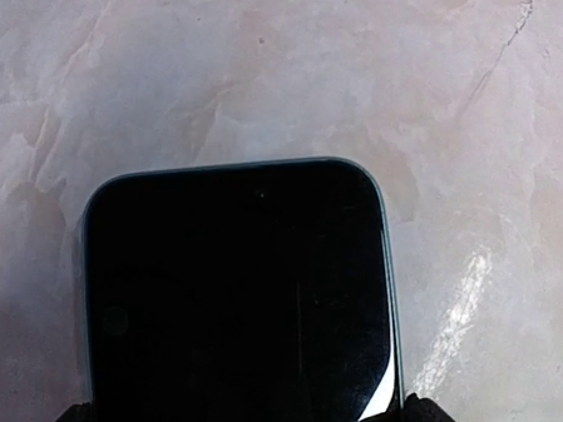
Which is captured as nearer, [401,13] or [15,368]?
[15,368]

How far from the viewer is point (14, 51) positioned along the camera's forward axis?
5.04 inches

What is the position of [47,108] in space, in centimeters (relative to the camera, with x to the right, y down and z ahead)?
(-7.2, -3.2, 12.2)

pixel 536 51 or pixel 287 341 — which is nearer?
pixel 287 341

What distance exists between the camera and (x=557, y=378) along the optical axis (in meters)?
0.103

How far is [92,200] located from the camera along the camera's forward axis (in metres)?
0.098

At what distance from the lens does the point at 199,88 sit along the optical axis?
124mm

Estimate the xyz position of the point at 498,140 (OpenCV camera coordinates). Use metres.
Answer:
(0.066, -0.021, 0.122)

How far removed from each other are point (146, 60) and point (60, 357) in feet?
0.297

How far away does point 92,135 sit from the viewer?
0.392 ft

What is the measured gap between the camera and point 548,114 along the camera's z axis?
125 mm

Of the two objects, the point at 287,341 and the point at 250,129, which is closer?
the point at 287,341

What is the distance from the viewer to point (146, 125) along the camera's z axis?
121mm

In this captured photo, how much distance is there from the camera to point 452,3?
0.446ft

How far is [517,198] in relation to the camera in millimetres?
117

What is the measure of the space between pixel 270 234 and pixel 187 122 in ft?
0.144

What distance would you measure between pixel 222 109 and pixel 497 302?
0.305 ft

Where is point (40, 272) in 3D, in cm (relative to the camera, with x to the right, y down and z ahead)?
(-6.6, 1.7, 10.9)

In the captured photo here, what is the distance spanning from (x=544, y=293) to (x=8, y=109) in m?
0.173

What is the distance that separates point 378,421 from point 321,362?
2.0 cm
